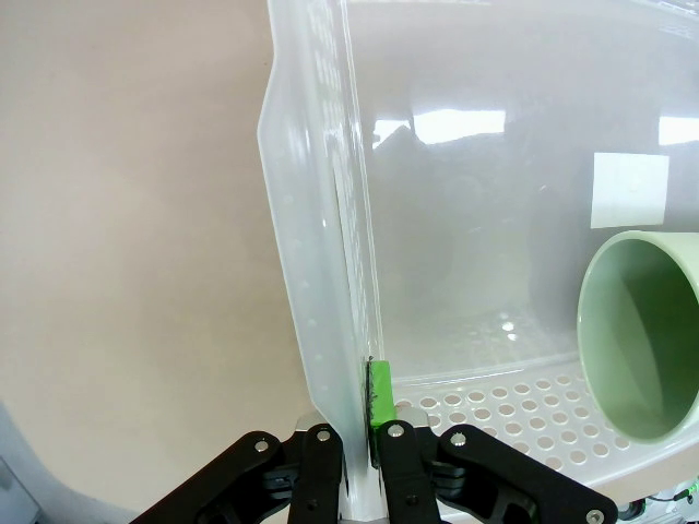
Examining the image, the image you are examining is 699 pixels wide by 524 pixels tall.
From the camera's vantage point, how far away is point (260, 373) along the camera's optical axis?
0.222 metres

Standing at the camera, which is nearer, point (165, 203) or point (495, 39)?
point (495, 39)

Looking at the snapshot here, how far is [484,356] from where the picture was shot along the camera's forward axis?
0.664ft

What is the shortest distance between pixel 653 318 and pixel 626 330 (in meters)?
0.021

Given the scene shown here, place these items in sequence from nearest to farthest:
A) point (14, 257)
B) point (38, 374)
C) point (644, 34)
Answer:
point (644, 34)
point (14, 257)
point (38, 374)

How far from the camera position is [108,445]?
0.278 m

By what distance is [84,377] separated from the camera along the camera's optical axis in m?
0.246

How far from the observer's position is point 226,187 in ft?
0.591

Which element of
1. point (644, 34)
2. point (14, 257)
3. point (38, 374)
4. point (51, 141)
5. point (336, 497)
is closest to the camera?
point (336, 497)

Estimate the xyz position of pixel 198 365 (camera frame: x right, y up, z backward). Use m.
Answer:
(-0.092, -0.060, -0.225)

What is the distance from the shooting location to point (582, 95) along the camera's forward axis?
0.493 feet

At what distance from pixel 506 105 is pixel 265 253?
13.3 centimetres

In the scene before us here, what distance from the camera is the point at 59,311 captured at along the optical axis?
0.224 m

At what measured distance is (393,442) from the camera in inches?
3.80

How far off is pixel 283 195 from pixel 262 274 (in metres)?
0.121

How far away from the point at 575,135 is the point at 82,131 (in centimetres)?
25.4

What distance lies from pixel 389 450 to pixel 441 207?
0.116m

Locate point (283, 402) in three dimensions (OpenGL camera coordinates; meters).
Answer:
(-0.040, -0.082, -0.229)

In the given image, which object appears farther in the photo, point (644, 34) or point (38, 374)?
point (38, 374)

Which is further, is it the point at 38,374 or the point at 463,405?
the point at 38,374

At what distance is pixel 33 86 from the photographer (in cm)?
16.3

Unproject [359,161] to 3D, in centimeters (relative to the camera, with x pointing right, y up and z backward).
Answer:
(0.5, 4.7, -17.0)

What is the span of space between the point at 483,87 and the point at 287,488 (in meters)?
0.167
